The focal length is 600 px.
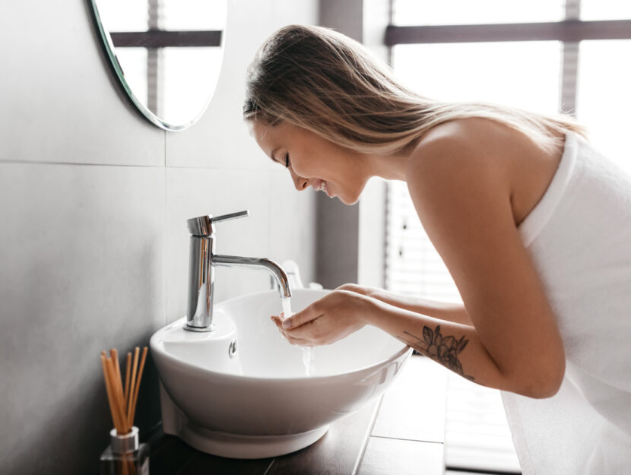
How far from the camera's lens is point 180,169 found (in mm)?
1138

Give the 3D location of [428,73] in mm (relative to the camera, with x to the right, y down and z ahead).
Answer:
(465, -677, 2486)

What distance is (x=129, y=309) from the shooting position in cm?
99

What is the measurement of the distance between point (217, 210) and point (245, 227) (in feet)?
0.57

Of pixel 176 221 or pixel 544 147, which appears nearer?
pixel 544 147

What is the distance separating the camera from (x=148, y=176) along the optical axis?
1.03 metres

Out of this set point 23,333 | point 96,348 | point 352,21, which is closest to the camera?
point 23,333

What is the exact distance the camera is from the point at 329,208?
2.24m

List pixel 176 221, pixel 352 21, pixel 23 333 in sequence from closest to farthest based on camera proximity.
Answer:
pixel 23 333, pixel 176 221, pixel 352 21

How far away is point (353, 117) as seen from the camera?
3.16 ft

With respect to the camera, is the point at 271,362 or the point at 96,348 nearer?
the point at 96,348

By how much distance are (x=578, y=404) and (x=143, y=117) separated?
0.86 metres

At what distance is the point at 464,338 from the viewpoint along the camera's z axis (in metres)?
0.86

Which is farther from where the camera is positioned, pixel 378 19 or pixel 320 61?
pixel 378 19

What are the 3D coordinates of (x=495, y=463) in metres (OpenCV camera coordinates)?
(0.48, 0.60, 1.61)

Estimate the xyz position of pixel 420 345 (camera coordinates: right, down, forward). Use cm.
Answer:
(16, 16, 92)

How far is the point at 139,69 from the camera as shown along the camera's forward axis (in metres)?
0.98

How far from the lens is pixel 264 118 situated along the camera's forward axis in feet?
3.53

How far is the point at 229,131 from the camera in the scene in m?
1.39

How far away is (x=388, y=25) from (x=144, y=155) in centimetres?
177

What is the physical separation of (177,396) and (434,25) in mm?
2029

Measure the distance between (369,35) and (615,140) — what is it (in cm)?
103

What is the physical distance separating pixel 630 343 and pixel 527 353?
186mm
